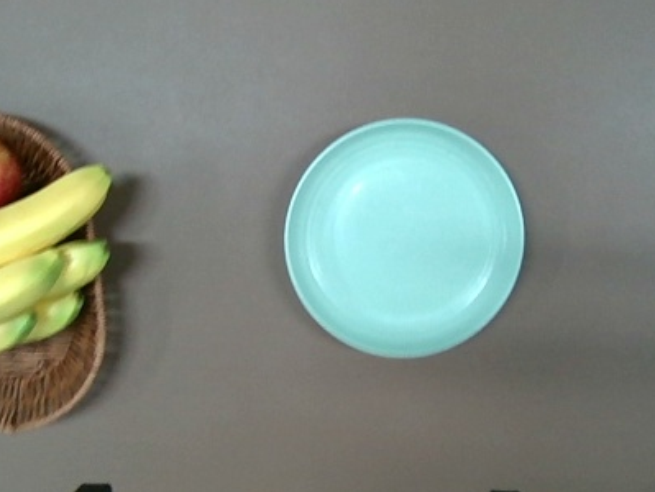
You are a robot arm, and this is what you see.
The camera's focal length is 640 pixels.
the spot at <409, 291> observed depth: 555 millimetres.
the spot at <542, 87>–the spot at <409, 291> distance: 203 millimetres.
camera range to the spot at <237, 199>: 557 millimetres.
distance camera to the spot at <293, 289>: 564 millimetres.
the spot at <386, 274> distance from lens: 555 millimetres.
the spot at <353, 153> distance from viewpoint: 537 millimetres.
